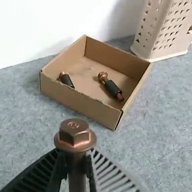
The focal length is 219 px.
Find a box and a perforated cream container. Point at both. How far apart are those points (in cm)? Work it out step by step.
Box: at (79, 100), depth ≈ 35.3 cm
Perforated cream container: at (169, 27), depth ≈ 45.3 cm
Difference across the image ≈ 24.3 cm
Depth difference = 45.3 − 35.3 = 10.0 cm
Total distance = √(difference across the image² + depth difference²) = √(24.3² + 10.0²) = 26.3 cm
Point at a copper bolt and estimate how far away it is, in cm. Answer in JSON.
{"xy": [75, 137], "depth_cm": 10.8}
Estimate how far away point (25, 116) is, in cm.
35.8
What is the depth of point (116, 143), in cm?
34.6
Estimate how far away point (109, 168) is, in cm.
9.9
